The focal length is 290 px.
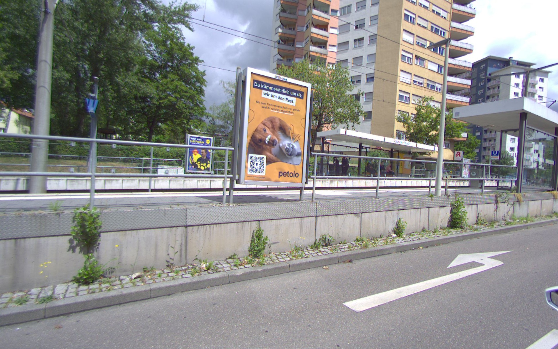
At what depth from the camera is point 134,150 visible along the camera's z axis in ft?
85.8

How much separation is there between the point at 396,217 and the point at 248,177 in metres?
3.86

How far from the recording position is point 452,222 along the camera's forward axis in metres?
7.79

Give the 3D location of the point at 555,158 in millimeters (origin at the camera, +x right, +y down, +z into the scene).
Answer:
(11496, -749, 11991)

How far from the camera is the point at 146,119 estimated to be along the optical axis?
30274 mm

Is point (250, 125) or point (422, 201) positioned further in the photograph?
point (422, 201)

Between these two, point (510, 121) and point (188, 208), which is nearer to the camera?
point (188, 208)

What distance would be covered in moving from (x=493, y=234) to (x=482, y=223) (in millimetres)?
1188

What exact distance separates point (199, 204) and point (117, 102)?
28.2 metres

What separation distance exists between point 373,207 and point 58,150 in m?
26.2

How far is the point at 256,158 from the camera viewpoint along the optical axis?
4.87 metres

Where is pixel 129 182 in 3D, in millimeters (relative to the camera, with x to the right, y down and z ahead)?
(-6187, 224, 11642)

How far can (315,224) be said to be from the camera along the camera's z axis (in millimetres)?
5447

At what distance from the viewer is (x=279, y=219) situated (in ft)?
16.5

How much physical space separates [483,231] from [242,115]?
7.14 m

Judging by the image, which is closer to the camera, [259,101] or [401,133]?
[259,101]

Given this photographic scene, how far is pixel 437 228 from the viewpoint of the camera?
7370 millimetres

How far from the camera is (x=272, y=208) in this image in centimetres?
498

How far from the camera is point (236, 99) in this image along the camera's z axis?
4.72 metres

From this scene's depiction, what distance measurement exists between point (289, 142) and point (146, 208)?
8.50 ft

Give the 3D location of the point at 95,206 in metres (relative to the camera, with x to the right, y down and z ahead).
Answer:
(-2.49, 0.39, 3.83)

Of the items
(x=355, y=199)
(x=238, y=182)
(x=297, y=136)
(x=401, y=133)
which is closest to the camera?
(x=238, y=182)

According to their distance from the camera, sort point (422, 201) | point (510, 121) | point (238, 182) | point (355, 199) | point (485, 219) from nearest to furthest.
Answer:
point (238, 182)
point (355, 199)
point (422, 201)
point (485, 219)
point (510, 121)
